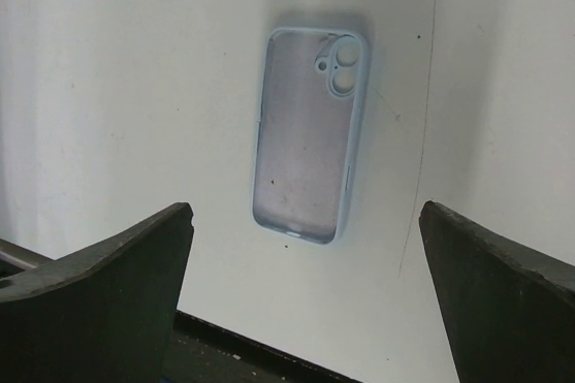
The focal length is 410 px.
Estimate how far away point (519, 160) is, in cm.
24.1
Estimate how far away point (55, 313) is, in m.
0.069
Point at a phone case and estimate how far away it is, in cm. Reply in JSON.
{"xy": [317, 66], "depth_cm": 28.3}
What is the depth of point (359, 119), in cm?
27.7
